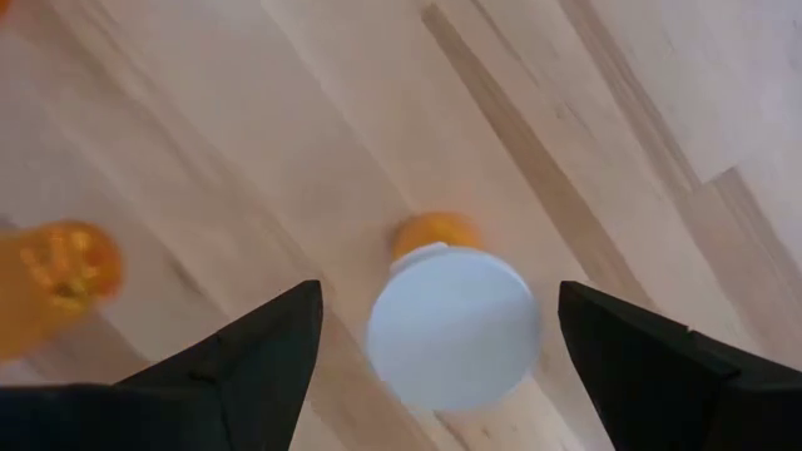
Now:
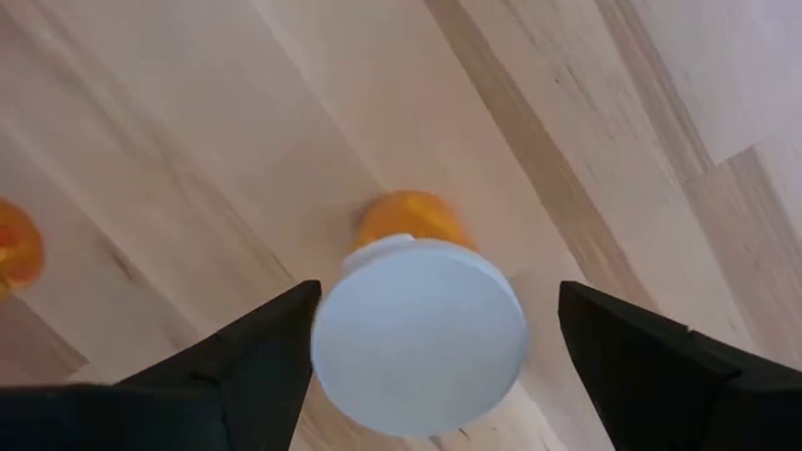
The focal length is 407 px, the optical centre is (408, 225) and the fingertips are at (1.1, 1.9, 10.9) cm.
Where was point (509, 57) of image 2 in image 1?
[516, 96]
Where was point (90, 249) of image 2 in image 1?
[162, 269]
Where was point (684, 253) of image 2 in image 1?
[681, 261]
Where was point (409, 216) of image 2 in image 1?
[436, 233]
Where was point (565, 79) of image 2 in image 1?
[566, 115]
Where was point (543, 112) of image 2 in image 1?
[547, 141]
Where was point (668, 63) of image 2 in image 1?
[654, 99]
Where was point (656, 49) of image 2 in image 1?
[643, 88]
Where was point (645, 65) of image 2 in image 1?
[635, 102]
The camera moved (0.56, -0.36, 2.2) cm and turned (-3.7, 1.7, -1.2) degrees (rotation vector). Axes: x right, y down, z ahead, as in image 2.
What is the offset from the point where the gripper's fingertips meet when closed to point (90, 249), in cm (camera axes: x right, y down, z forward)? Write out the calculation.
Match in image 1: (162, 269)
Lens distortion: small
Without the rotation = (162, 269) rotated by (3.7, -1.7, 1.2) degrees = (146, 238)
Disparity in x = 146 - 90 = 56 px
Pixels from centre = 146 - 408 = -262 px
Depth = (focal length × move right - pixels from centre × move ahead) / disparity = (407 × 0.56 - (-262) × 2.2) / 56 = (227.92 - (-576.4)) / 56 = 804.32 / 56 = 14.4 cm
Right of the camera ≈ -11.4 cm
Down from the camera ≈ 0.9 cm
Offset = (right, down, depth) - fingertips = (-11.4, 0.9, 14.4) - (1.1, 1.9, 10.9) = (-12.5, -1.0, 3.5) cm
Is that point where the fingertips would close? no
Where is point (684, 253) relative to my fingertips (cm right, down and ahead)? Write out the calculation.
Match in image 1: (681, 261)
Lens distortion: small
Without the rotation = (681, 261) rotated by (3.7, -1.7, 1.2) degrees = (662, 240)
Disparity in x = 662 - 684 = -22 px
Pixels from centre = 662 - 408 = 254 px
Depth = (focal length × move right - pixels from centre × move ahead) / disparity = (407 × 0.56 - 254 × 2.2) / (-22) = (227.92 - 558.8) / (-22) = -330.88 / (-22) = 15.0 cm
Right of the camera = (x - centre x) × depth / focal length = (684 - 408) × 15.0 / 407 = 10.2 cm
Down from the camera = (y - centre y) × depth / focal length = (253 - 225) × 15.0 / 407 = 1.0 cm
Offset = (right, down, depth) - fingertips = (10.2, 1.0, 15.0) - (1.1, 1.9, 10.9) = (9.1, -0.9, 4.1) cm
Is that point where the fingertips would close? no
